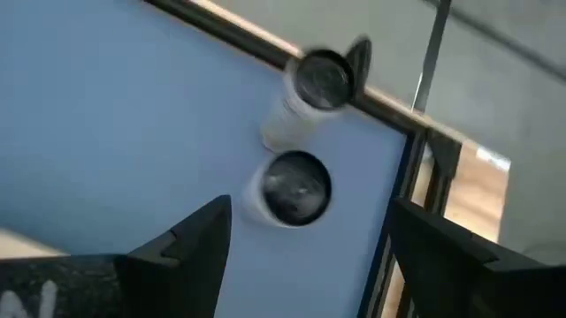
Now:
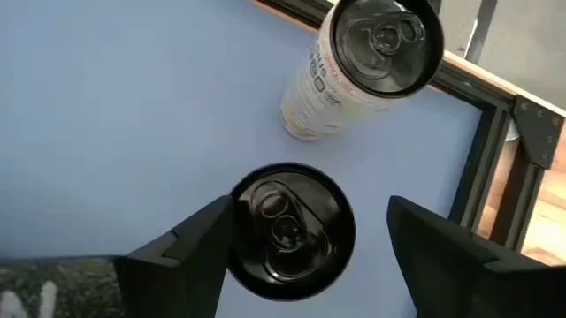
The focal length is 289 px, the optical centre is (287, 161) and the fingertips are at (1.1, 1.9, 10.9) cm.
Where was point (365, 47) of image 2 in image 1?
[312, 83]
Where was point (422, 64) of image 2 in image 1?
[345, 93]
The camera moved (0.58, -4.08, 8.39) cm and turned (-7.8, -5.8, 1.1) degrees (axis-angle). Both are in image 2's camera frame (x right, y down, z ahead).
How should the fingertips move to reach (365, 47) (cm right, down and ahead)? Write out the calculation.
Match in image 1: (312, 83)
Lens distortion: small
With the camera's turn undone = (312, 83) rotated by (7.8, 5.8, -1.1) degrees = (342, 37)
Disparity in x = 342 − 365 = -23 px
Pixels from centre = 342 − 287 = 55 px
Depth = (focal length × move right − pixels from centre × move ahead) ÷ disparity = (289 × 0.58 − 55 × 8.39) ÷ (-23) = (167.62 − 461.45) ÷ (-23) = -293.83 ÷ (-23) = 12.8 cm
Right of the camera = (x − centre x) × depth ÷ focal length = (365 − 287) × 12.8 ÷ 289 = 3.5 cm
Down from the camera = (y − centre y) × depth ÷ focal length = (47 − 161) × 12.8 ÷ 289 = -5.0 cm
Offset = (right, down, depth) − fingertips = (3.5, -5.0, 12.8) − (1.1, 1.9, 10.9) = (2.4, -6.9, 1.9) cm
Between the fingers? no
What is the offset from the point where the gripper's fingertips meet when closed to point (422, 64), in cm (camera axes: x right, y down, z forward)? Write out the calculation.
Match in image 1: (345, 93)
Lens distortion: small
With the camera's turn undone = (345, 93) rotated by (7.8, 5.8, -1.1) degrees = (378, 46)
Disparity in x = 378 − 422 = -44 px
Pixels from centre = 378 − 287 = 91 px
Depth = (focal length × move right − pixels from centre × move ahead) ÷ disparity = (289 × 0.58 − 91 × 8.39) ÷ (-44) = (167.62 − 763.49) ÷ (-44) = -595.87 ÷ (-44) = 13.5 cm
Right of the camera = (x − centre x) × depth ÷ focal length = (422 − 287) × 13.5 ÷ 289 = 6.3 cm
Down from the camera = (y − centre y) × depth ÷ focal length = (64 − 161) × 13.5 ÷ 289 = -4.5 cm
Offset = (right, down, depth) − fingertips = (6.3, -4.5, 13.5) − (1.1, 1.9, 10.9) = (5.2, -6.4, 2.6) cm
Between the fingers? no
